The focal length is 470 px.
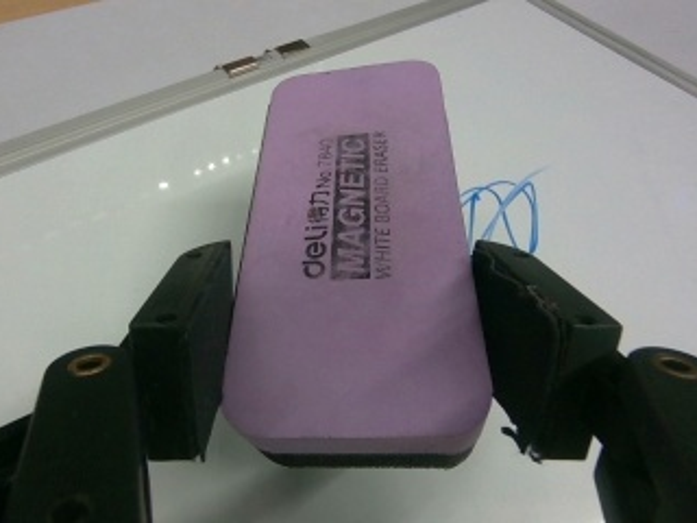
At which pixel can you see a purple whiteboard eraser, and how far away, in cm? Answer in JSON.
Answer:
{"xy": [358, 251], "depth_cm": 9.8}

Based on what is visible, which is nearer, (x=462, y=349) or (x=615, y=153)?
(x=462, y=349)

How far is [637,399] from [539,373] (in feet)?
0.05

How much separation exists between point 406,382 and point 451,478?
0.08m

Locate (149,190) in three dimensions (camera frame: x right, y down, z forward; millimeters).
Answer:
(-81, -29, 184)

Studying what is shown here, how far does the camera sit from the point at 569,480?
5.96 inches

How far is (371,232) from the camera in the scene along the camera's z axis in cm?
10.1

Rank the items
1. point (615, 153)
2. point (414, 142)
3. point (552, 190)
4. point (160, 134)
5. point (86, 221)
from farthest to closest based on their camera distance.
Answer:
point (615, 153) → point (552, 190) → point (160, 134) → point (86, 221) → point (414, 142)

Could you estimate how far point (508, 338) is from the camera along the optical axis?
8.6 centimetres

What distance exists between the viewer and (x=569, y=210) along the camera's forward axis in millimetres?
222

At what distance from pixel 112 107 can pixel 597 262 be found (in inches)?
8.78

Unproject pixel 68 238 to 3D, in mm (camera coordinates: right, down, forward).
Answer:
(-103, -8, 165)

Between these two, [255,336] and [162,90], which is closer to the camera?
[255,336]

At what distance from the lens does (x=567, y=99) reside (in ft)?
0.91

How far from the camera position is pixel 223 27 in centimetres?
27.6

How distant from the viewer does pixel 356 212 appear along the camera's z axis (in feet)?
0.34

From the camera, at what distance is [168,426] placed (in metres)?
0.07
